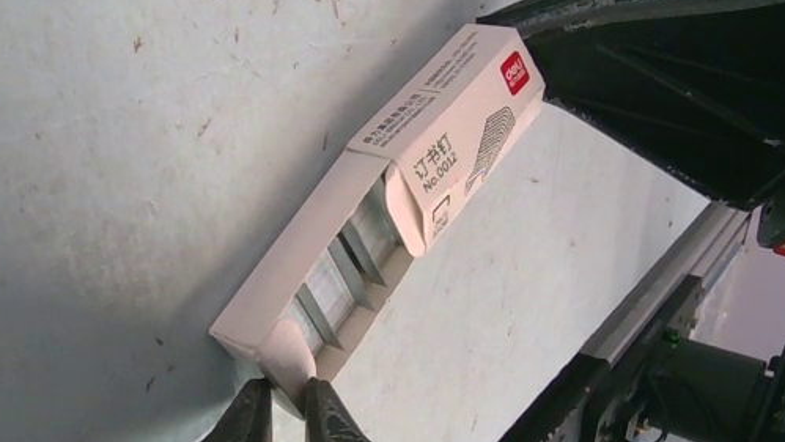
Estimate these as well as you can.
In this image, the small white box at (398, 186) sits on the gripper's right.
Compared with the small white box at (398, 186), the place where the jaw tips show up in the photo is lower.
